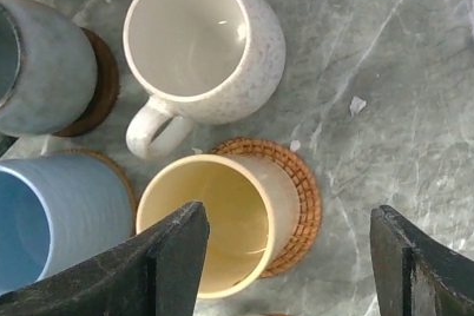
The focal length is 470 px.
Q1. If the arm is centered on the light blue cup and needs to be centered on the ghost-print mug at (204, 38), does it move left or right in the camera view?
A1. Right.

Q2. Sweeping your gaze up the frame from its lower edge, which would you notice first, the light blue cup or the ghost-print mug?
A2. The light blue cup.

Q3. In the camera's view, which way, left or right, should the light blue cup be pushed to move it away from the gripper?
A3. Left.

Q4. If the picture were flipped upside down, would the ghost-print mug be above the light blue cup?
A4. No.

